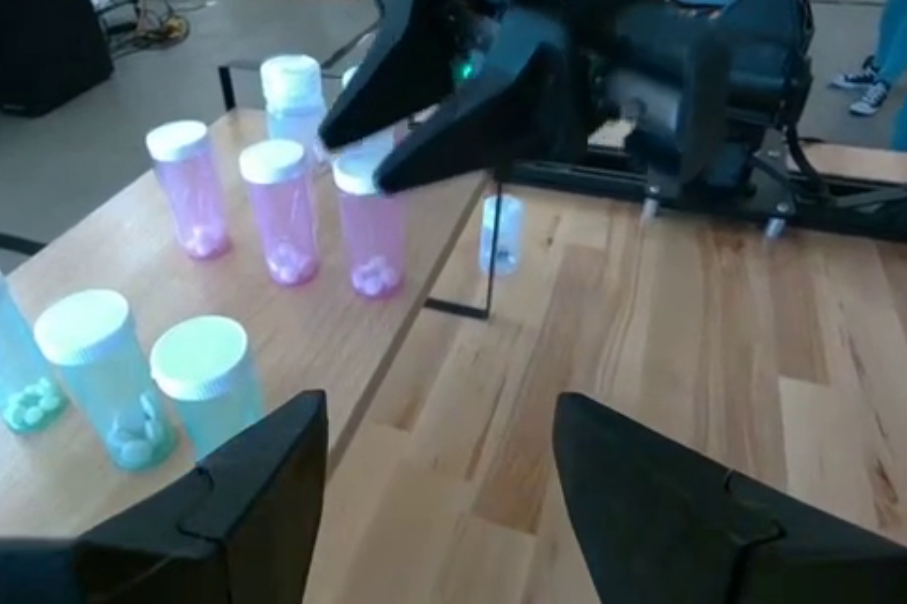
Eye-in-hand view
Were the two exactly the same model, which would appear tinier in this gripper's view, the white cap at pixel (201, 351) or the pink bottle at pixel (177, 141)?
The pink bottle

Which side edge of the image is the white cap at pixel (201, 351) not close to, left or right?
Right

If the gripper slid straight sideways into the white cap at pixel (201, 351), which side of the white cap at pixel (201, 351), as the camera sees it, would take the hit, right or left?
Right

Treating the picture as a map oriented with north at the top, which is further south: the pink bottle at pixel (177, 141) or the white cap at pixel (201, 351)?
The white cap

